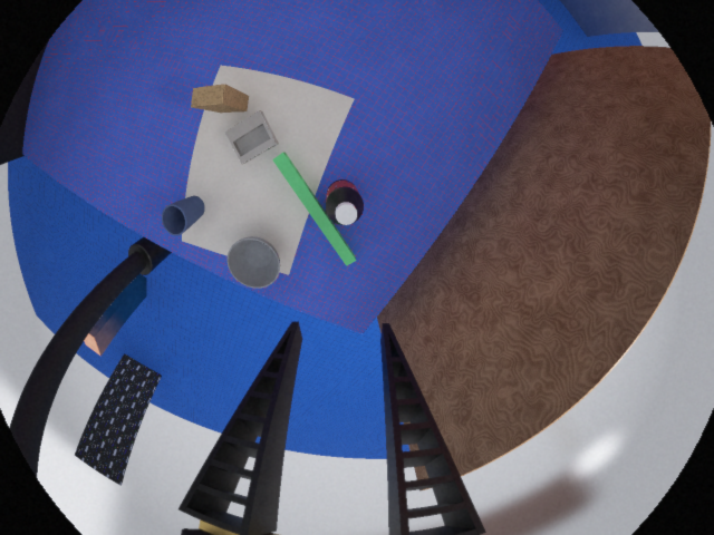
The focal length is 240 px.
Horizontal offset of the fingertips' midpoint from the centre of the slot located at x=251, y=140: 7 inches
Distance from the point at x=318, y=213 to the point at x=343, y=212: 5 inches
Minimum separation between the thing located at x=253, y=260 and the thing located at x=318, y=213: 4 inches
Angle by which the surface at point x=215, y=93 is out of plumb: 90°
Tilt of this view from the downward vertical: 30°
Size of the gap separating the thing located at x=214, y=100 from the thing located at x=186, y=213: 7 inches
